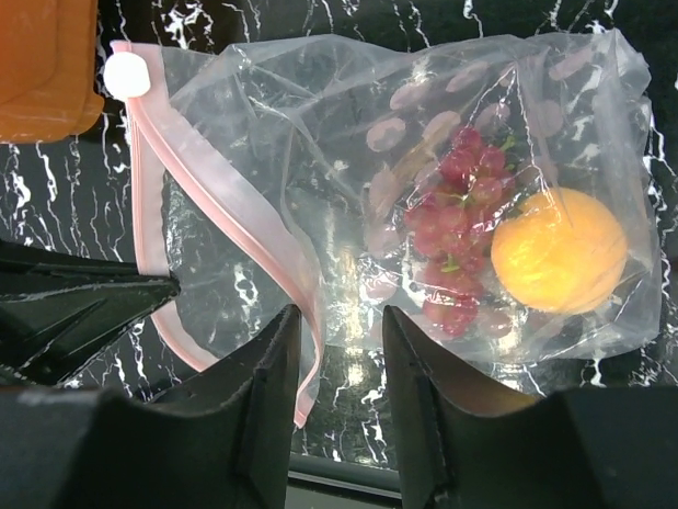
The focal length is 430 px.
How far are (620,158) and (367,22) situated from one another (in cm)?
21.1

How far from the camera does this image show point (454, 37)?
31.4 centimetres

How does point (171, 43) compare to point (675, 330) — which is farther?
point (171, 43)

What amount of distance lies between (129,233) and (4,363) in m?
0.289

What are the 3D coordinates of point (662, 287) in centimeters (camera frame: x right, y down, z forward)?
(23.0, 2.4, 29.8)

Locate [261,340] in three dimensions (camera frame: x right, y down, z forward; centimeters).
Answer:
(-2.0, 2.2, 10.9)

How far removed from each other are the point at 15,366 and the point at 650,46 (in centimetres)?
40.7

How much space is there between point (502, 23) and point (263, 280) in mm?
290

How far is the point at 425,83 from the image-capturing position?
324mm

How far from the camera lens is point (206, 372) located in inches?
3.50

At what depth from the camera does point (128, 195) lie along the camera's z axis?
1.491 feet

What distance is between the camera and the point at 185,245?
43.8cm

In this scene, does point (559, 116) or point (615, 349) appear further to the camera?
point (615, 349)

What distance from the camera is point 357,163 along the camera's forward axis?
1.172ft

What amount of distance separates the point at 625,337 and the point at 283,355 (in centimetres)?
31.0

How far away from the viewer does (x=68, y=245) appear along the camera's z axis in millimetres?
503

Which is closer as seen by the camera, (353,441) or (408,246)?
(408,246)

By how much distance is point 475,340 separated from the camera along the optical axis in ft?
1.137

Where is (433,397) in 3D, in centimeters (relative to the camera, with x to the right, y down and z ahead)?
(1.6, 2.5, 7.4)

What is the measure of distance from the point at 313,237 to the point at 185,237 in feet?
0.470

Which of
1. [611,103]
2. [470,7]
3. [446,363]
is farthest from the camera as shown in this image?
[470,7]

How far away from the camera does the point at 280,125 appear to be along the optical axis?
1.217 ft

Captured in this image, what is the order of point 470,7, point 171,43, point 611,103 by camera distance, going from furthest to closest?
1. point 171,43
2. point 470,7
3. point 611,103
